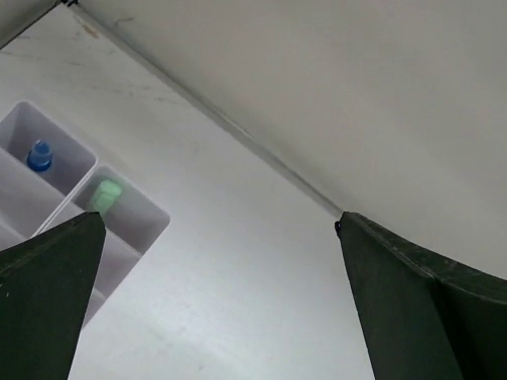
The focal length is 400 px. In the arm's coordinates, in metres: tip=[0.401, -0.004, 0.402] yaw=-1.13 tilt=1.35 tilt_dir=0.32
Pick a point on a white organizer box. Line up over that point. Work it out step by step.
White organizer box: at (15, 212)
Where the gripper would land: (71, 311)
Gap right in the image ≈ -0.081 m
Gap up in the image ≈ 0.108 m
Image right, in the arm's axes = (cos(yaw), sin(yaw)) = (cos(-1.13), sin(-1.13)) = (0.427, -0.904)
Image up, in the arm's axes = (-sin(yaw), cos(yaw)) = (0.904, 0.427)
Move = gap right × image right + gap up × image up = -0.081 × (0.427, -0.904) + 0.108 × (0.904, 0.427) = (0.063, 0.119) m
New position = tip + move = (0.401, -0.004) + (0.063, 0.119) = (0.464, 0.115) m
Distance to move = √(0.063² + 0.119²) = 0.135 m
Lined up before the move (within 0.02 m)? 0.135 ≥ 0.02, so no
